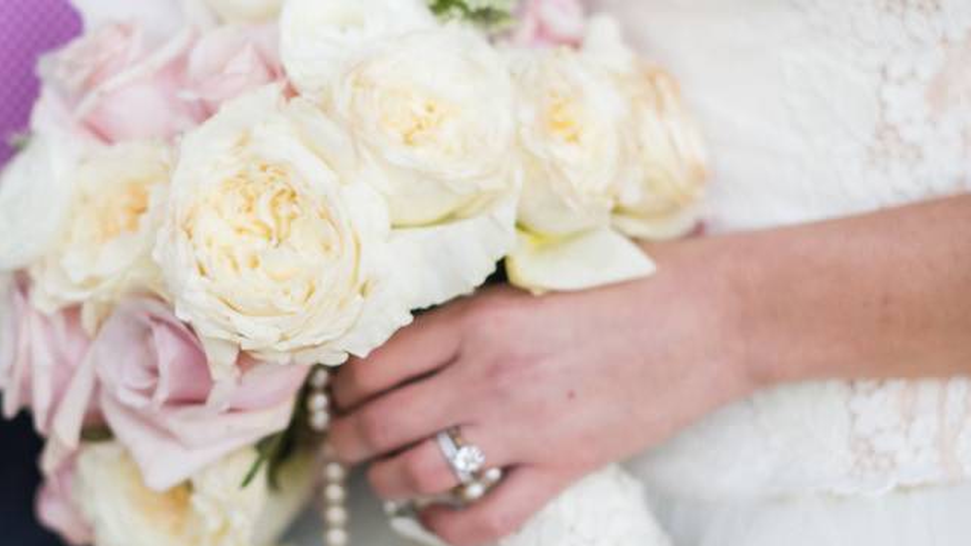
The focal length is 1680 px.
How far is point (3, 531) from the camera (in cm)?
56.0
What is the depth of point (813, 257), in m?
0.43
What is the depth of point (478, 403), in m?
0.45
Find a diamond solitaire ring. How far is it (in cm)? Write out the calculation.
Location: (467, 466)
Edge pixels: (445, 431), (486, 493)
Size in the image = sqrt((486 - 445)**2 + (493 - 431)**2) = 74 px
Real size ~ 2.0 cm
Depth = focal length * real size / size in the image = 1680 * 2.0 / 74 = 45.4 cm
